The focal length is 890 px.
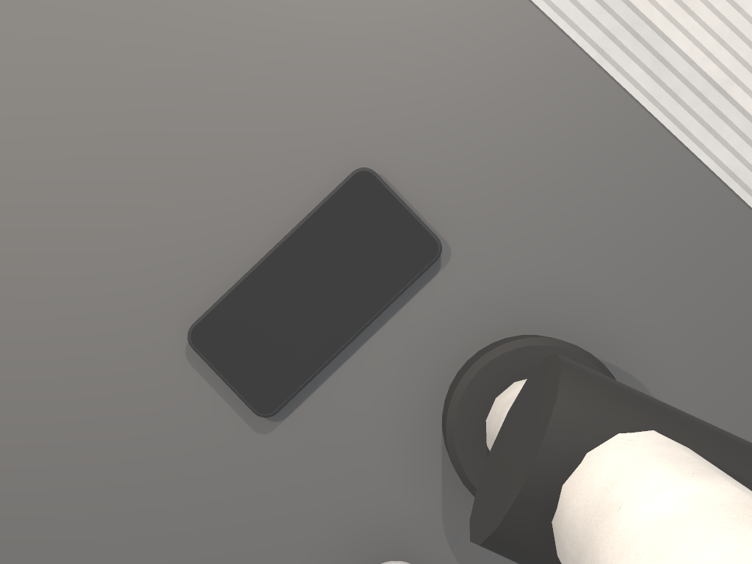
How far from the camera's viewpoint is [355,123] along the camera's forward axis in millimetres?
507

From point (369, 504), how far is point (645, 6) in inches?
39.15

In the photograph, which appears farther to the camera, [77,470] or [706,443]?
[77,470]

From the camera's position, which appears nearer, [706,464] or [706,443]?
[706,464]

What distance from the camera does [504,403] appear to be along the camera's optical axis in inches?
17.50

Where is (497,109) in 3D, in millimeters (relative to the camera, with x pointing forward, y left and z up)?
(507, -69, 98)

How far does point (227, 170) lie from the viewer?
50.6 centimetres

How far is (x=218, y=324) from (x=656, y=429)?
26.9cm

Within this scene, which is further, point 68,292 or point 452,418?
point 68,292

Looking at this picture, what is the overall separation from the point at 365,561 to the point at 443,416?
0.10m

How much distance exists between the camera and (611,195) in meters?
0.51

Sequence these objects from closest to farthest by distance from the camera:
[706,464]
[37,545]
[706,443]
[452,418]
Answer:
1. [706,464]
2. [706,443]
3. [452,418]
4. [37,545]

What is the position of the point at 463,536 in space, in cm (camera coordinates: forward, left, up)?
(50.5, -5.0, -14.4)

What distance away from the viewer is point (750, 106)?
126.1cm

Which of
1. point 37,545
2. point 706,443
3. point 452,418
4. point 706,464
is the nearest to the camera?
point 706,464

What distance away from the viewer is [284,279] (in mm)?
498

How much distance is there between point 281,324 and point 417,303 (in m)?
0.08

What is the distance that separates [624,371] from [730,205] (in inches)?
4.41

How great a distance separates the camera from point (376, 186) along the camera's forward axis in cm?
49.8

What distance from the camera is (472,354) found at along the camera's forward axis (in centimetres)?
50.6

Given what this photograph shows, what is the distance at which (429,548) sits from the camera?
0.51 m

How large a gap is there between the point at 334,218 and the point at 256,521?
0.580ft

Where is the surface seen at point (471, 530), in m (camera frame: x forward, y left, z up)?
(0.331, -0.035, -0.092)
